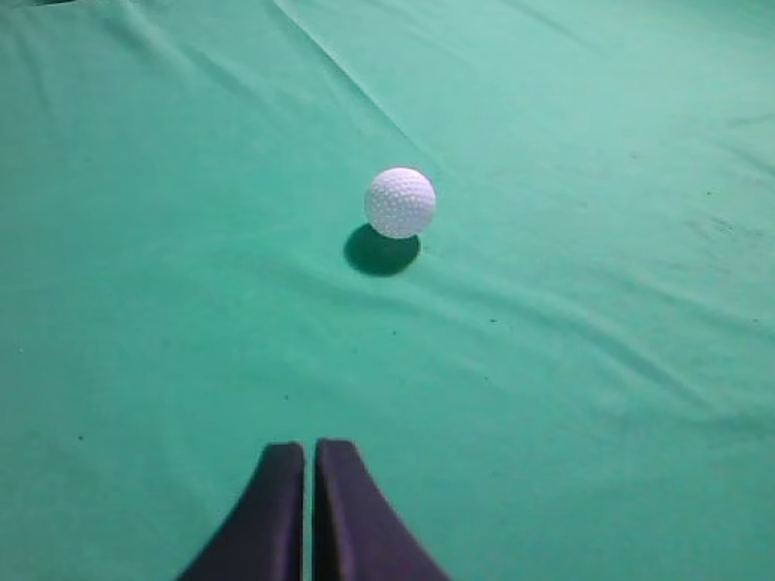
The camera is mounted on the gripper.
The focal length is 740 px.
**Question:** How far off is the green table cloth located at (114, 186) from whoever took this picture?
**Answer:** 45.3 centimeters.

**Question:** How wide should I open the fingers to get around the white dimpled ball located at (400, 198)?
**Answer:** 3.8 centimeters.

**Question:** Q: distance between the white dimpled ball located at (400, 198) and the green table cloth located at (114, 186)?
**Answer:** 17.7 centimeters.

